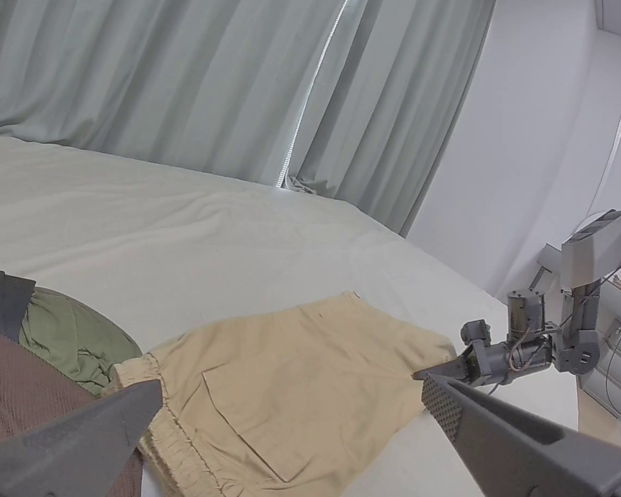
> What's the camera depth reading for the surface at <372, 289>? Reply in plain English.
The picture puts the surface at <372, 289> at a depth of 0.664 metres.
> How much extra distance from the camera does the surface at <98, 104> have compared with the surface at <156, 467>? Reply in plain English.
From the camera, the surface at <98, 104> is more distant than the surface at <156, 467> by 0.602 metres.
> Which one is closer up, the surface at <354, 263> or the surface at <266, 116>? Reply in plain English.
Of the surface at <354, 263> and the surface at <266, 116>, nearest the camera position is the surface at <354, 263>.
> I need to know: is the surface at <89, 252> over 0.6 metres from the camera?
No
